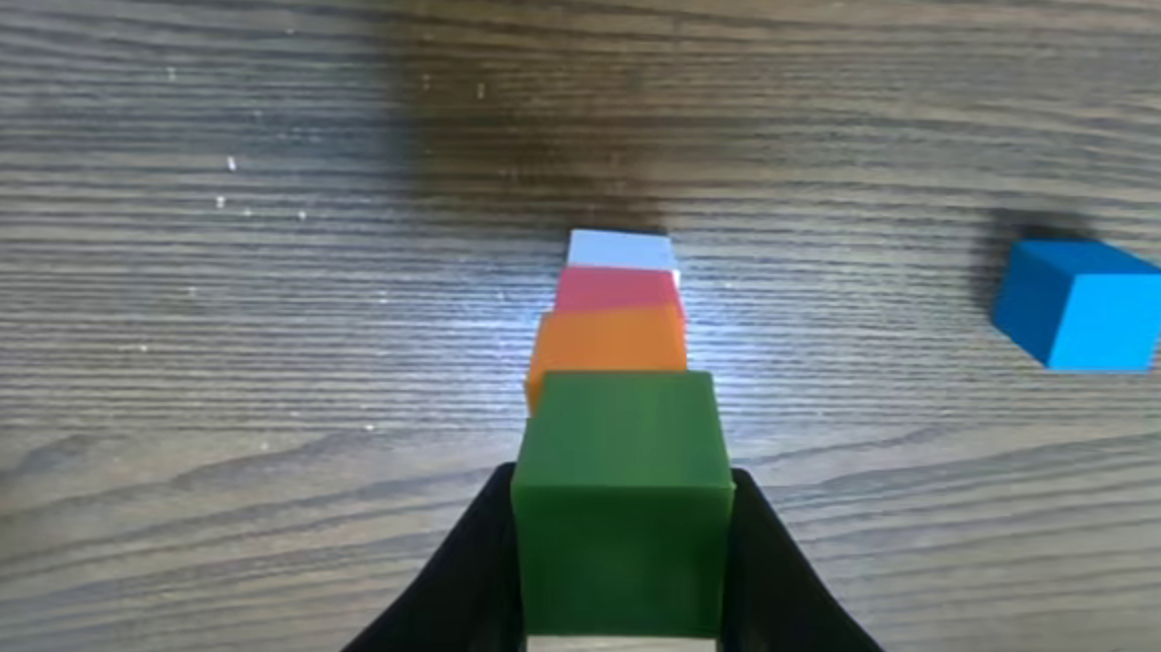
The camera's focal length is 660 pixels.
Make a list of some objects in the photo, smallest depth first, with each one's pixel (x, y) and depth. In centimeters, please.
orange block: [625, 339]; 11.2 cm
pink block: [579, 289]; 13.1 cm
light blue block: [599, 249]; 16.0 cm

